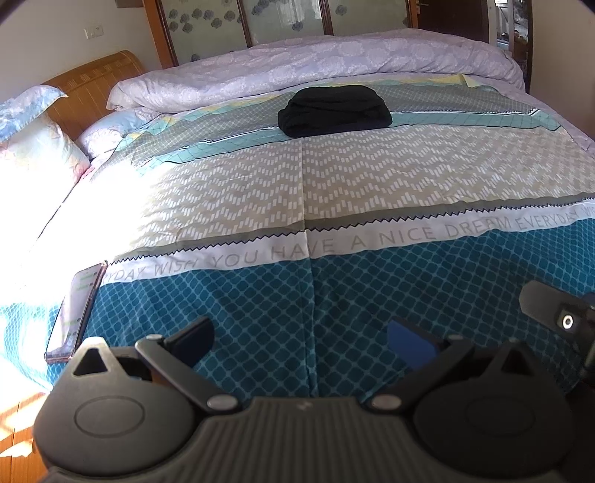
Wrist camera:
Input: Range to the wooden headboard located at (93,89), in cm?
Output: 94.8
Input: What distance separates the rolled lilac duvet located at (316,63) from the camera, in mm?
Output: 871
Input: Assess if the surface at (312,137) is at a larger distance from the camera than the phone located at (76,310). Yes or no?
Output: Yes.
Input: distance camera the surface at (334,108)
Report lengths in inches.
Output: 19.0
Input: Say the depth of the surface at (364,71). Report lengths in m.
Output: 0.866
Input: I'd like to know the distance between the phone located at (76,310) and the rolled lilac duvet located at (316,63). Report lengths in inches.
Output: 41.9
